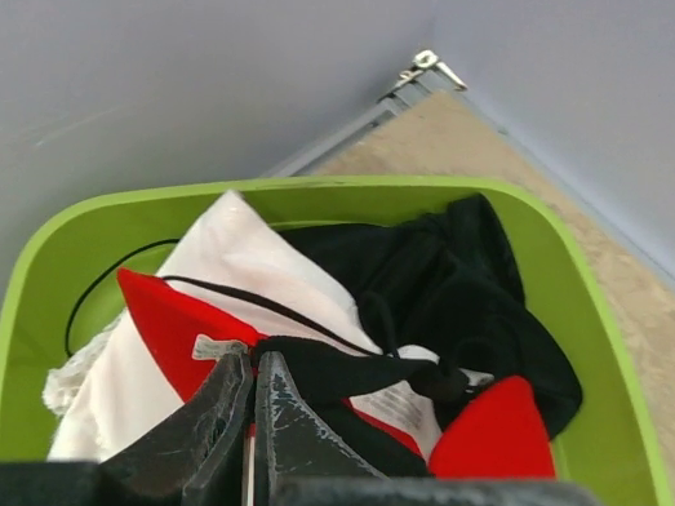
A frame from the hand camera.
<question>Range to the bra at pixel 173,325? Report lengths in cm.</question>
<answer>Roughly 15.7 centimeters.</answer>
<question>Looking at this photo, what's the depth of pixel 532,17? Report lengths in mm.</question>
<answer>Pixel 532,17 sits about 454 millimeters away.</answer>
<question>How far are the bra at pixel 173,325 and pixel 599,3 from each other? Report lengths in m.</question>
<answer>I'd say 0.394 meters.</answer>
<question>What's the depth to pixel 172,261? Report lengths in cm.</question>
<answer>Estimated at 29.2 centimeters.</answer>
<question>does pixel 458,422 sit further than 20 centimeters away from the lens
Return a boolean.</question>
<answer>true</answer>
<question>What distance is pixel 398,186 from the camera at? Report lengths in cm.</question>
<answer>36.8 centimeters from the camera.</answer>
